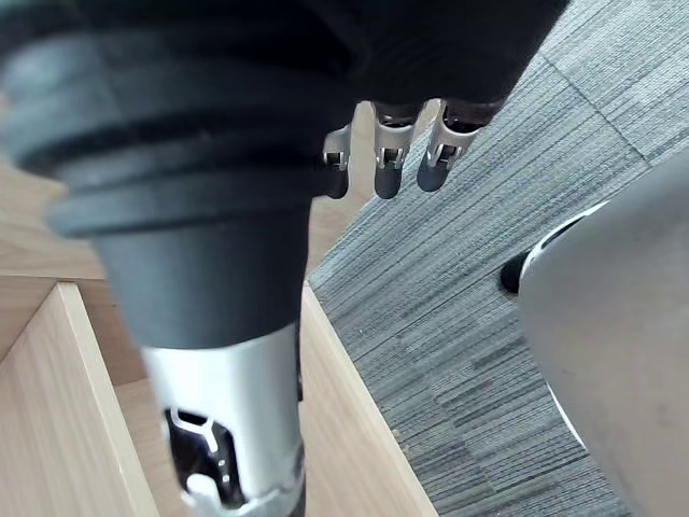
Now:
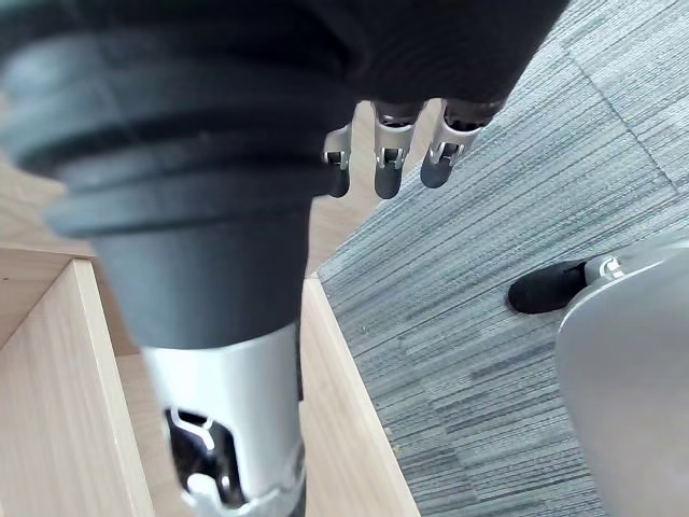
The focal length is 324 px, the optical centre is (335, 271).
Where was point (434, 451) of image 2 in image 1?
[444, 447]
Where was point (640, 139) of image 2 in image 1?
[608, 119]
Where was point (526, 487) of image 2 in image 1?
[540, 471]
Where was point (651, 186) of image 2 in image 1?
[625, 162]
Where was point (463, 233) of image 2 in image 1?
[450, 225]
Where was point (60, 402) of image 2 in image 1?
[55, 436]
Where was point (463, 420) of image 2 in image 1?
[470, 412]
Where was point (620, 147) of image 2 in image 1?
[591, 128]
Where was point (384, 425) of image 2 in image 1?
[392, 427]
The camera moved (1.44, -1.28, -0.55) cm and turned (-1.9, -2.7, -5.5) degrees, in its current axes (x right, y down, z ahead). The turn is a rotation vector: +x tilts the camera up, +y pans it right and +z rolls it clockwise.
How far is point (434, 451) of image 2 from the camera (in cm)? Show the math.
In image 1: (444, 447)
Lens distortion: small
Without the rotation = (444, 447) rotated by (1.9, 2.7, 5.5) degrees = (442, 446)
Disparity in x = 442 - 434 = 8 px, too small to triangulate
Estimated depth ≈ 59.8 cm
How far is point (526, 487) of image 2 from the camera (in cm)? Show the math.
In image 1: (540, 471)
Lens distortion: small
Without the rotation = (540, 471) rotated by (1.9, 2.7, 5.5) degrees = (537, 482)
Disparity in x = 537 - 526 = 11 px
Pixels from centre = 537 - 335 = 202 px
Depth = (focal length · move right - pixels from centre · move ahead) / disparity = (324 · 1.44 - 202 · (-0.55)) / 11 = (466.56 - (-111.1)) / 11 = 577.66 / 11 = 52.5 cm
